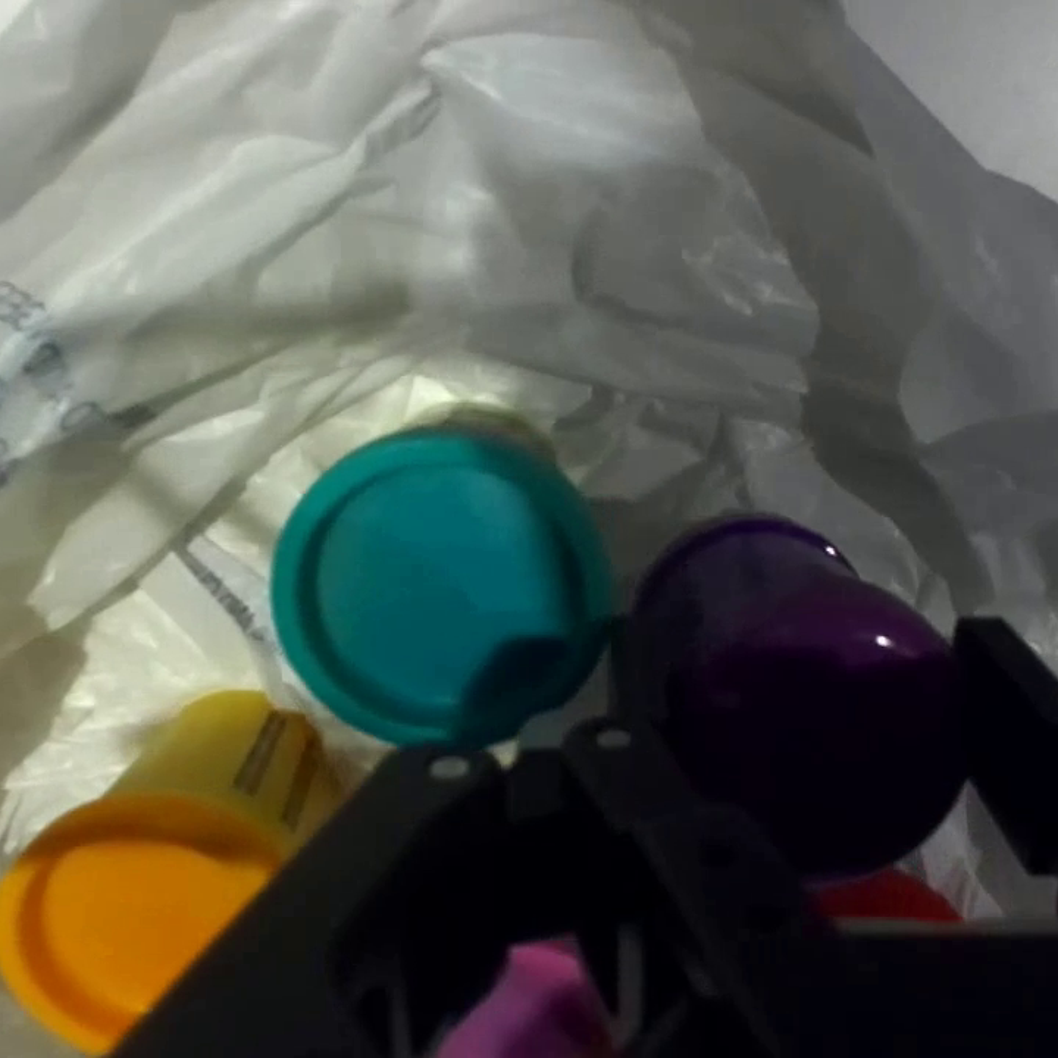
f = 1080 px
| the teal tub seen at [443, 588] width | 5.0 centimetres |
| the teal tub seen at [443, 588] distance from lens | 16.0 centimetres |
